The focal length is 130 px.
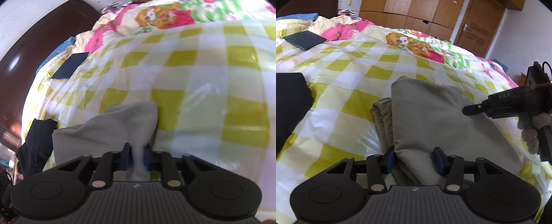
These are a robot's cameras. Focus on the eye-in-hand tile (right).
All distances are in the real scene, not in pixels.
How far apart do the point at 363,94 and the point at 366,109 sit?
3.8 cm

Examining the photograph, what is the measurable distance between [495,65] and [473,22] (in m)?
1.718

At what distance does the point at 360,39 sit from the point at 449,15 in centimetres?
195.5

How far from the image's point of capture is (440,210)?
0.043 metres

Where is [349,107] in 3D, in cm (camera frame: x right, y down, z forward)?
(-9.9, -1.7, 17.8)

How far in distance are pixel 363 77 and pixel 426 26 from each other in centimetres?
210.9

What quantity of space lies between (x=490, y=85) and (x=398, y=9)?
199.7cm

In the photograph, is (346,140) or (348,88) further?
(348,88)

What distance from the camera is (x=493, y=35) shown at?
82.62 inches

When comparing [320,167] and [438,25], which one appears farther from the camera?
[438,25]

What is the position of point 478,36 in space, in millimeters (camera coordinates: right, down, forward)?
(1449, -1852, 2180)

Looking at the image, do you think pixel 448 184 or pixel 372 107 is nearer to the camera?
pixel 448 184

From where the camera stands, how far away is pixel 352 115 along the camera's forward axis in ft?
0.559

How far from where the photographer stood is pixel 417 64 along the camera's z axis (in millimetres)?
346

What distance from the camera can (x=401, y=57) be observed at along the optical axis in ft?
1.205

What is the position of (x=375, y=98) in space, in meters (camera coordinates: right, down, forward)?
(-0.064, -0.033, 0.207)

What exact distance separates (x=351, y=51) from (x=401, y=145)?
38.6 cm

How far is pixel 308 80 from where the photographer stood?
7.54 inches

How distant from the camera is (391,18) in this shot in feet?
5.296

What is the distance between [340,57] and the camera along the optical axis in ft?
0.934

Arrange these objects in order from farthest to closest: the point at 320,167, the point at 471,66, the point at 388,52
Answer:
the point at 471,66 > the point at 388,52 > the point at 320,167

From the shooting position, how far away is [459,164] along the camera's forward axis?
0.083 m

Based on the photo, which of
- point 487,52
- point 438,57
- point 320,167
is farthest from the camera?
point 487,52
